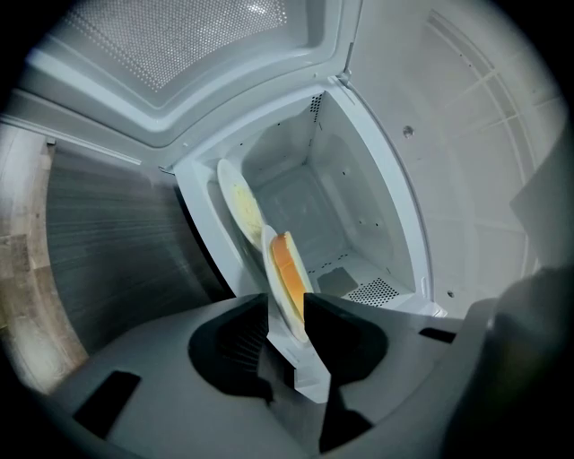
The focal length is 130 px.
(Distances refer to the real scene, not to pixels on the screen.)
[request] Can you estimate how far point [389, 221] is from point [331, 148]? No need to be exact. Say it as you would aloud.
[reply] Fifteen centimetres
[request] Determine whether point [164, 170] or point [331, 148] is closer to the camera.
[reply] Point [164, 170]
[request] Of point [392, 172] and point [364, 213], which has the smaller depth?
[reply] Point [392, 172]
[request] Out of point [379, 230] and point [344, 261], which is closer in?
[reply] Point [379, 230]
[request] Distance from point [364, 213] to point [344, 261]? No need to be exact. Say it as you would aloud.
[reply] Fourteen centimetres
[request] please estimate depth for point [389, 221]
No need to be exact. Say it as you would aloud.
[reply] Fourteen centimetres
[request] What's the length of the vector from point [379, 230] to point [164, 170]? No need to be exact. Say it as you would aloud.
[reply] Thirty-two centimetres
